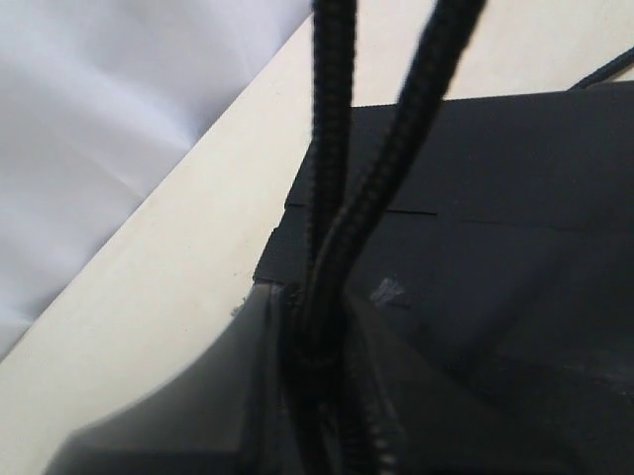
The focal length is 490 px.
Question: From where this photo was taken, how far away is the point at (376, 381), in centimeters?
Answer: 7.4 cm

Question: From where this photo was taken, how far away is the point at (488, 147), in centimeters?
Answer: 19.4 cm

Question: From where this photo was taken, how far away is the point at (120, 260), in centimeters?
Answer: 41.5 cm

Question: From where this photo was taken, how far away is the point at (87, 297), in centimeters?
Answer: 40.9 cm

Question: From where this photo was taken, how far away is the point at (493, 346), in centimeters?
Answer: 15.2 cm

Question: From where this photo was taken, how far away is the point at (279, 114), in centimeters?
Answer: 41.3 cm

